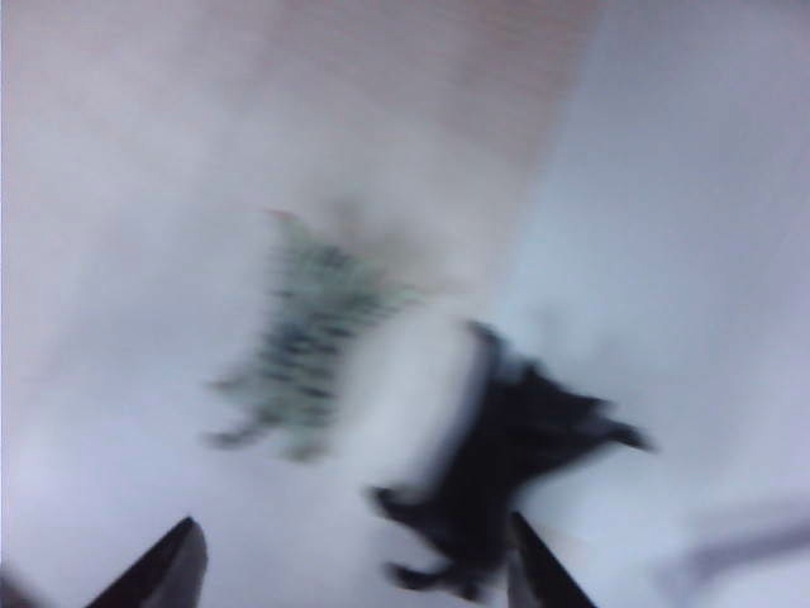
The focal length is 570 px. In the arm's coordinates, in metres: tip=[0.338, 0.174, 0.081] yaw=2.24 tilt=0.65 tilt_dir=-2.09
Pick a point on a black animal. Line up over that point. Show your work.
Black animal: at (506, 462)
Going straight down, the gripper lands at: (430, 463)
Gap right in the picture ≈ 0.018 m
Gap up in the picture ≈ 0.002 m
Picture right, in the arm's axes = (cos(yaw), sin(yaw)) = (cos(2.24), sin(2.24)) = (-0.620, 0.784)
Picture up, in the arm's axes = (-sin(yaw), cos(yaw)) = (-0.784, -0.620)
Move = gap right · picture right + gap up · picture up = 0.018 · (-0.620, 0.784) + 0.002 · (-0.784, -0.620) = (-0.013, 0.013) m
New position = tip + move = (0.338, 0.174) + (-0.013, 0.013) = (0.325, 0.187) m
Length of the move = √((-0.013)² + 0.013²) = 0.018 m
Already lined up (within 0.02 m)? 0.018 < 0.02, so yes
